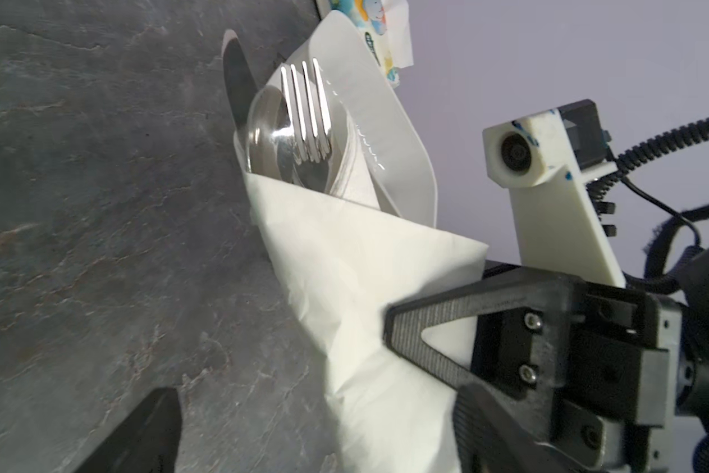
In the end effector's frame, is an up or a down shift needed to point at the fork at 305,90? Up
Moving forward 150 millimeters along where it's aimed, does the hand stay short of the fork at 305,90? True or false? False
